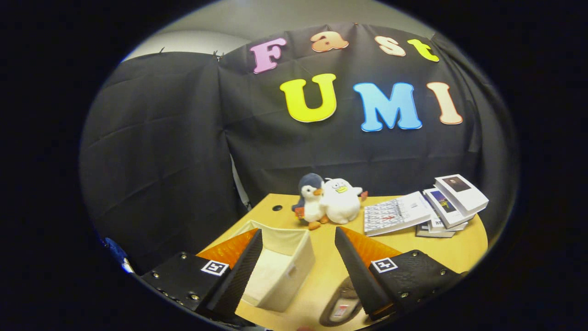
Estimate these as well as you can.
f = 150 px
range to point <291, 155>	0.886 m.
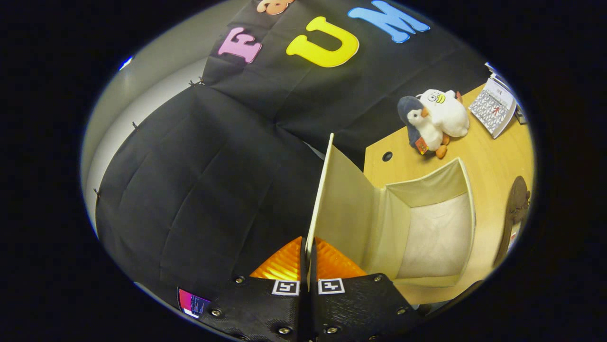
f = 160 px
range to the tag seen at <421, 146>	0.362 m.
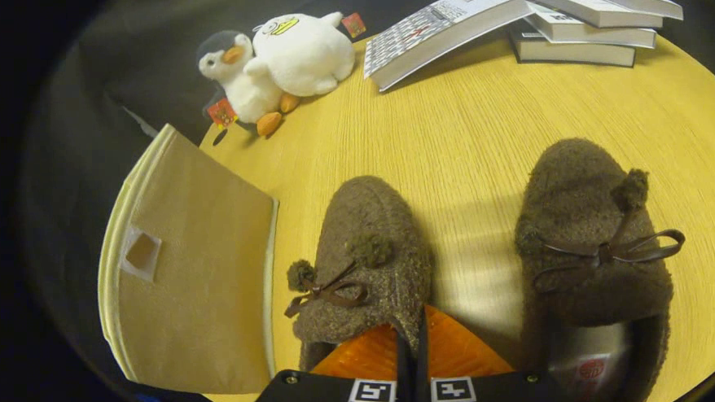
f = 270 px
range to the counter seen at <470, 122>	0.241 m.
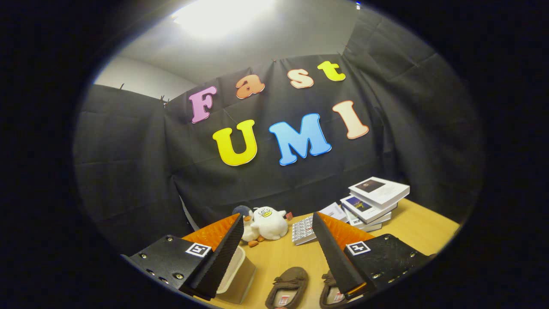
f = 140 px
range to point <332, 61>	0.834 m.
